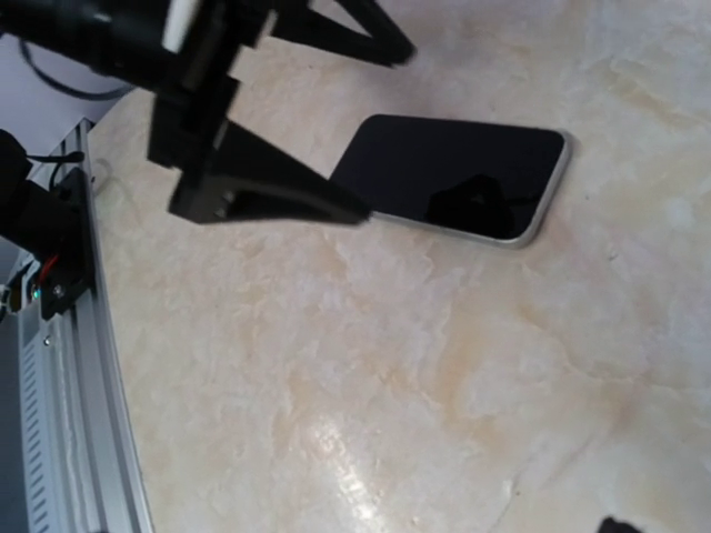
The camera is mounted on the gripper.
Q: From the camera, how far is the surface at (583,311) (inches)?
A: The depth is 9.6 inches.
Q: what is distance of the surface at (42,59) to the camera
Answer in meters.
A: 0.624 meters, roughly.
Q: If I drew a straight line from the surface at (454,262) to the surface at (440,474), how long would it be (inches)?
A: They're about 4.3 inches apart.
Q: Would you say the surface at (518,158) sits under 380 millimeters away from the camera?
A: yes
